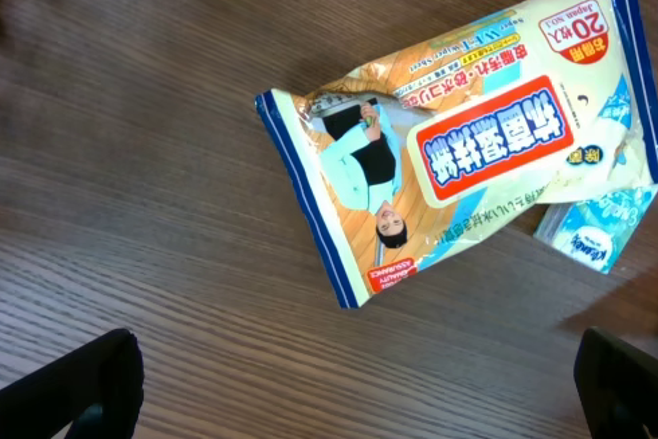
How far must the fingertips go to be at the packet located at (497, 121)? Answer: Estimated at 184 millimeters.
